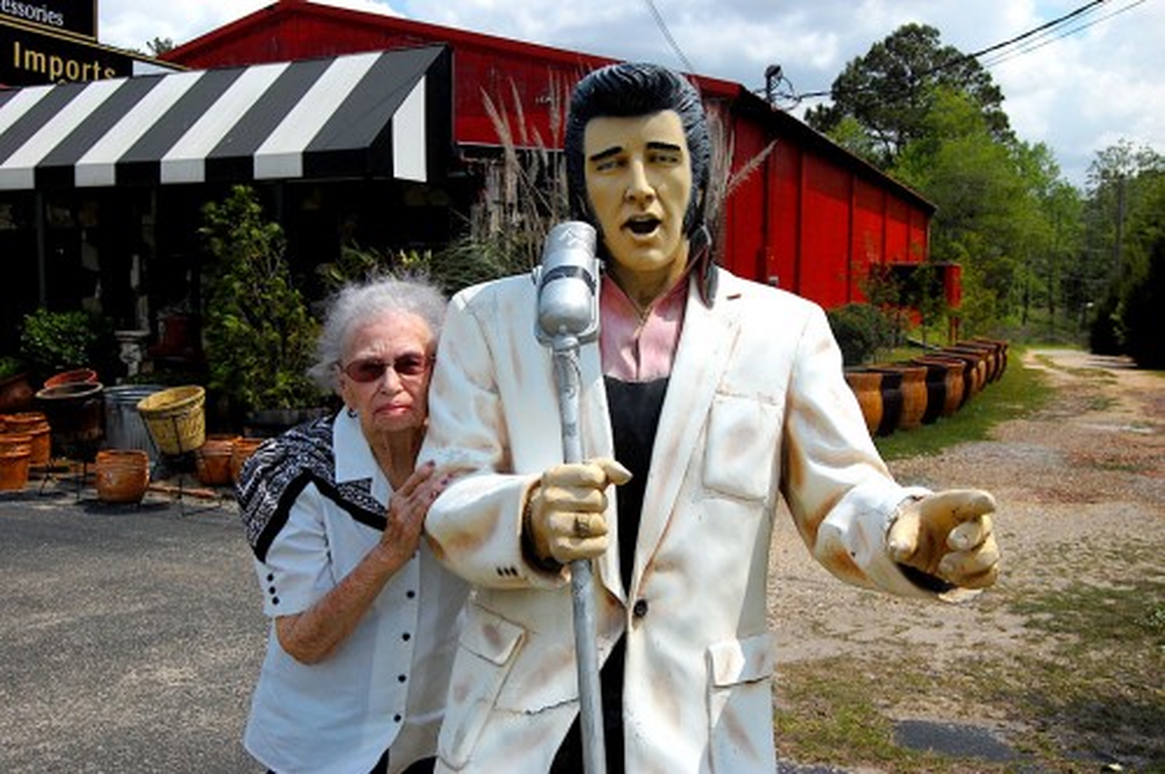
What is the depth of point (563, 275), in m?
1.54
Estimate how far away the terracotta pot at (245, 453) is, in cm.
877.3
